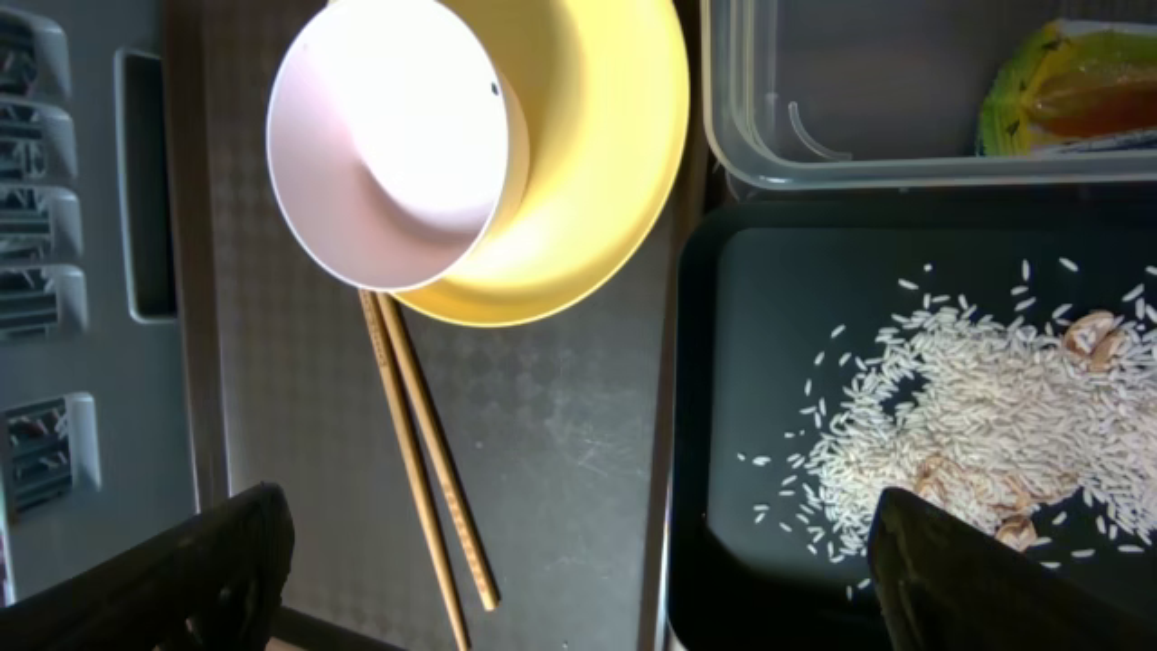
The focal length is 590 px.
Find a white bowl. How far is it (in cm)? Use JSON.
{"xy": [395, 123], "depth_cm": 28.4}
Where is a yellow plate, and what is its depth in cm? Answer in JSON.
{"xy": [588, 55], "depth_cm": 24.9}
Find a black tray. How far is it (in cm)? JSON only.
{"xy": [792, 264], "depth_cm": 23.7}
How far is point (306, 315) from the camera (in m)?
0.328
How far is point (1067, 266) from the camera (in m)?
0.205
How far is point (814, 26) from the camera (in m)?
0.219
